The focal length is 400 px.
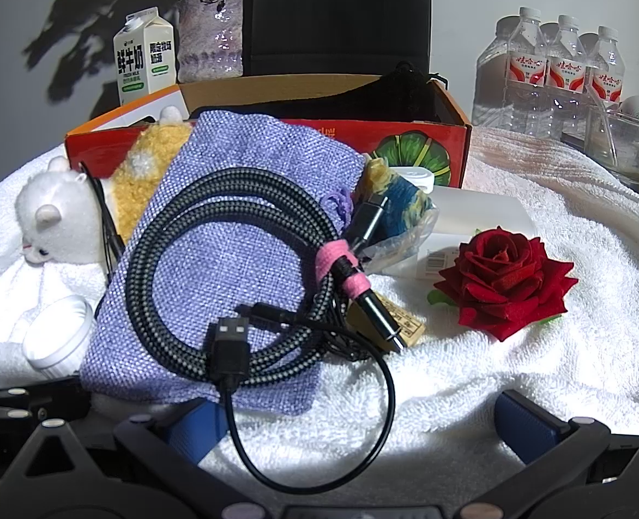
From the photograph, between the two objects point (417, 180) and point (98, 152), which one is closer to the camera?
point (417, 180)

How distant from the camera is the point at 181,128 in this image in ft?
0.77

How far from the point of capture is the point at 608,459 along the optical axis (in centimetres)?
6.4

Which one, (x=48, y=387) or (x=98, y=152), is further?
(x=98, y=152)

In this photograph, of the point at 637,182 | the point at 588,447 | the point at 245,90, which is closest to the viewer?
the point at 588,447

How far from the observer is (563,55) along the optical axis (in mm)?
466

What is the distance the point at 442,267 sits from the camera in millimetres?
193

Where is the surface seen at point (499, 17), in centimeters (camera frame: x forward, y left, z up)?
(49.2, -25.6, 37.5)

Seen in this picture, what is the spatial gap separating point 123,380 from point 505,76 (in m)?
0.59

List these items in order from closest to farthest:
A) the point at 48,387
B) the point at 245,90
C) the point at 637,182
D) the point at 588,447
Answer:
the point at 588,447, the point at 48,387, the point at 637,182, the point at 245,90

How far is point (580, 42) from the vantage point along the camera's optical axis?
452mm

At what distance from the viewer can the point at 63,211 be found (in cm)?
19.2

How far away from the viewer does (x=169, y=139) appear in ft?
0.75

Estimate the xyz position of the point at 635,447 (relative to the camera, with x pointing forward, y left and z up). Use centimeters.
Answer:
(6.2, -6.9, -4.0)

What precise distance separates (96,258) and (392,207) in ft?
0.59

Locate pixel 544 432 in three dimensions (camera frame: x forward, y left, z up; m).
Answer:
(0.085, -0.057, -0.043)

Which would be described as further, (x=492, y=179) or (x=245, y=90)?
(x=245, y=90)

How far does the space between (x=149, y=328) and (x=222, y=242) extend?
0.150 ft

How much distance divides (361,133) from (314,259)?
120 mm

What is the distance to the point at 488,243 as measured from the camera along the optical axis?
16.9 centimetres

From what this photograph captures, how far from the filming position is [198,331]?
14.6 cm

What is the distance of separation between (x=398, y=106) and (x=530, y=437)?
0.40m

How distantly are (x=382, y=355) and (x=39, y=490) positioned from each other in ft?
0.41
